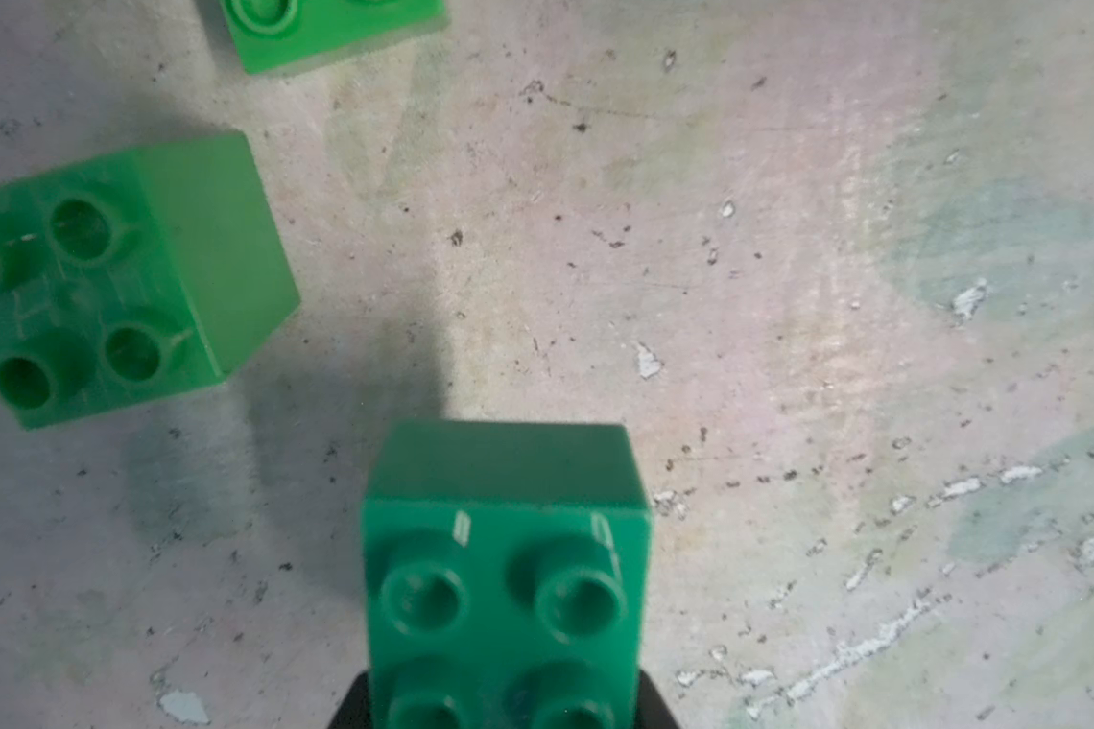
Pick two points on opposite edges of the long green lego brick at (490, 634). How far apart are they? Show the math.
Actual size ≈ 3.1 cm
Opposite edges: (368, 634), (640, 634)
Apparent size = 640 − 368 = 272 px
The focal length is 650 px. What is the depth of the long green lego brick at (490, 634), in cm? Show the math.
Distance from the camera = focal length × actual size / apparent size = 650 × 3.1 / 272 = 7.4 cm
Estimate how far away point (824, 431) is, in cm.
13.1
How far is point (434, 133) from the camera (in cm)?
11.4
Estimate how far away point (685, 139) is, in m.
0.114
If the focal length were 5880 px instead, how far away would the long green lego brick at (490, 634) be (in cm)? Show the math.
Distance from the camera = focal length × actual size / apparent size = 5880 × 3.1 / 272 = 67.0 cm
